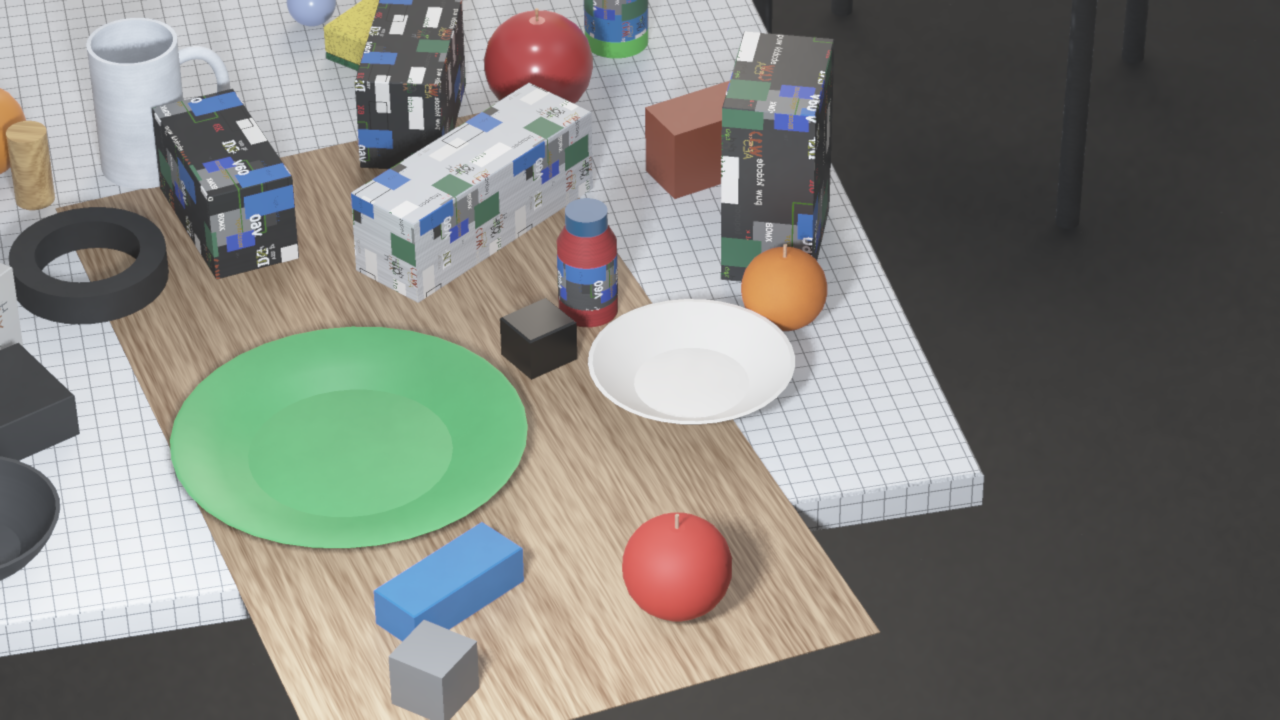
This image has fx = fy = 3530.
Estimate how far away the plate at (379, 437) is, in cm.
237.7
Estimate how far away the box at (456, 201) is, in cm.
263.2
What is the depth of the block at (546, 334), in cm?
255.9
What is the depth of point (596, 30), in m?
2.780
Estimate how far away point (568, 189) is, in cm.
261.8
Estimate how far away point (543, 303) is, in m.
2.469
